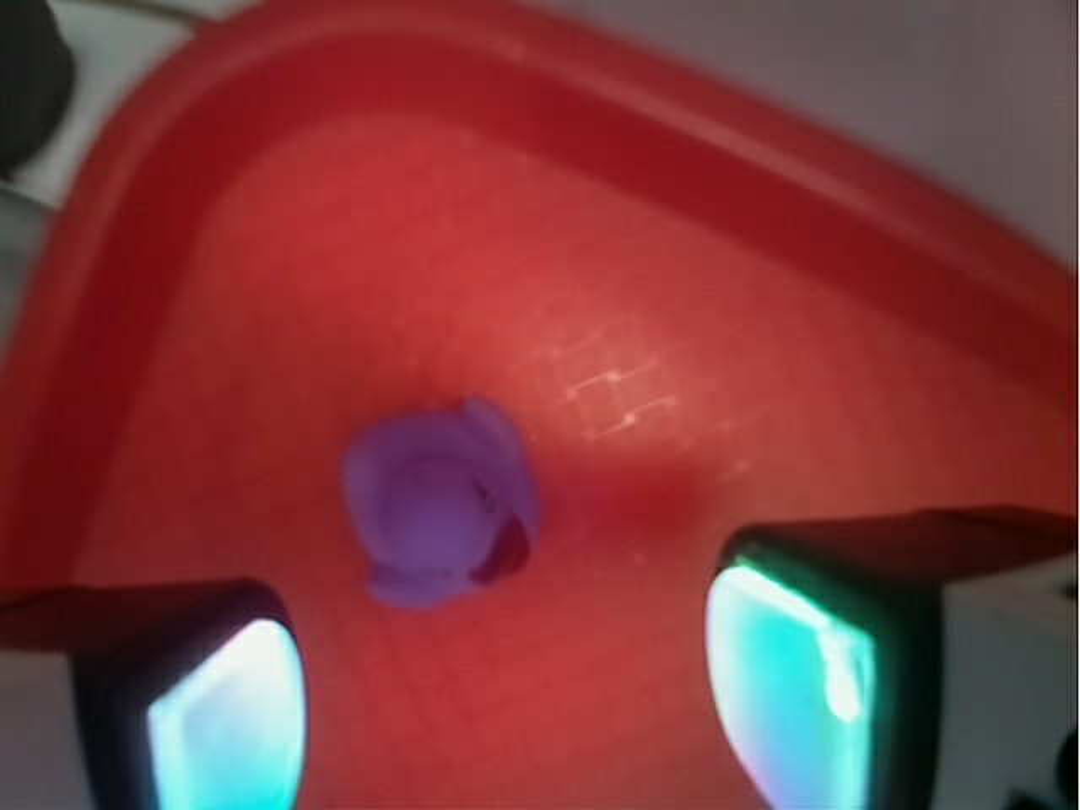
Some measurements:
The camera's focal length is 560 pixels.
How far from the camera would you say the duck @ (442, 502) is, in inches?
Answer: Around 4 in.
